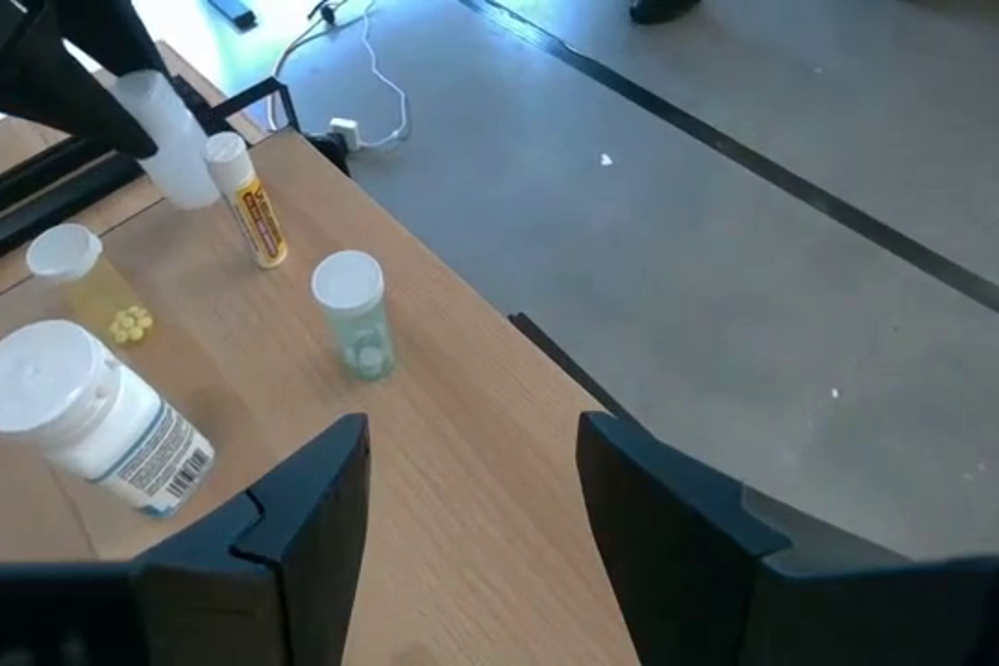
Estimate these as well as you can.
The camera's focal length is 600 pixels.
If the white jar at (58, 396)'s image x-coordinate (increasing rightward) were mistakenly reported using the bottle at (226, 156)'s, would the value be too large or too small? Too large.
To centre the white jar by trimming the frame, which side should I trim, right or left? Right.
